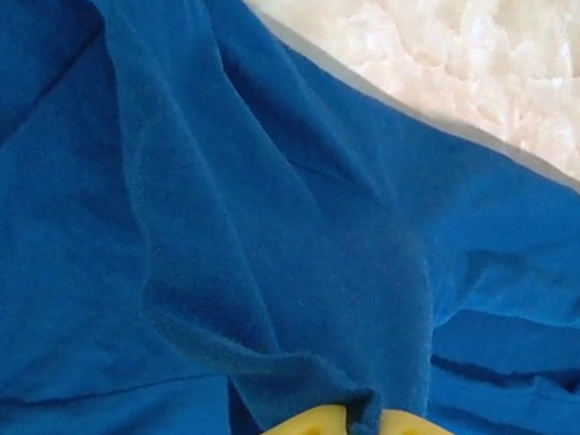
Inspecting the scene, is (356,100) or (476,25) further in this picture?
(476,25)

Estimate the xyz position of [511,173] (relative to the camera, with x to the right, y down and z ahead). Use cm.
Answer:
(13.8, -2.7, 35.9)

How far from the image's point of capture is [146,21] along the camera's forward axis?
21.6 centimetres

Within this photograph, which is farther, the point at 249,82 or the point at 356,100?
the point at 356,100

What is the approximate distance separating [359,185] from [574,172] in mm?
212

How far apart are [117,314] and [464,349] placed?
22.4cm

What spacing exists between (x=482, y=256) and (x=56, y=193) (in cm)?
24.2

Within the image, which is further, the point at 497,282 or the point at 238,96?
the point at 497,282

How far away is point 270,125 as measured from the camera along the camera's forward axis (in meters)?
0.271

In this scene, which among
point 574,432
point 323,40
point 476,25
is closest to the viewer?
point 323,40

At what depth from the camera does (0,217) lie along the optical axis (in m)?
0.231

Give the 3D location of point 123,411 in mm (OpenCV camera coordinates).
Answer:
(-71, 83, 263)

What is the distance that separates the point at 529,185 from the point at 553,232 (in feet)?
0.157

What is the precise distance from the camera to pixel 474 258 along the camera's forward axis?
0.355 metres

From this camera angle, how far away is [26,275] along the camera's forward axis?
238mm

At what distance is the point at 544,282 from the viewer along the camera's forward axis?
1.273 ft

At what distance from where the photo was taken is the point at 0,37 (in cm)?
22.4

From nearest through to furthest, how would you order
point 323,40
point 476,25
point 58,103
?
point 58,103
point 323,40
point 476,25

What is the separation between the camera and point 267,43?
10.21 inches

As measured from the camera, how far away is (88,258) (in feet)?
0.817

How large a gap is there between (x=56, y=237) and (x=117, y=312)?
0.133 ft

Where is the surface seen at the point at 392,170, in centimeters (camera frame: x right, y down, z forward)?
(5.5, -2.5, 31.4)
